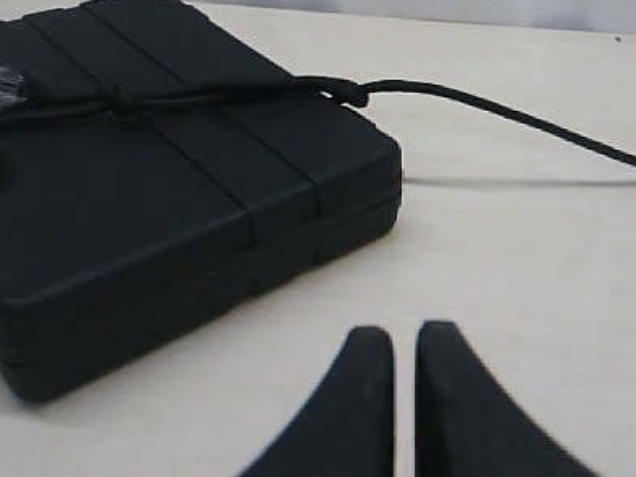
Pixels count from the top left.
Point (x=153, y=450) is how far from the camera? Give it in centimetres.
33.5 centimetres.
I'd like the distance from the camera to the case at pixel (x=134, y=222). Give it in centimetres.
36.0 centimetres.
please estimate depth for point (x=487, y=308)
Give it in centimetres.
40.0 centimetres.
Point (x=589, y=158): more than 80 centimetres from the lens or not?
No.
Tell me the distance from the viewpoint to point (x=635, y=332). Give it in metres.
0.387 metres.
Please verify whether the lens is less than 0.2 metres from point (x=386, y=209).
No.
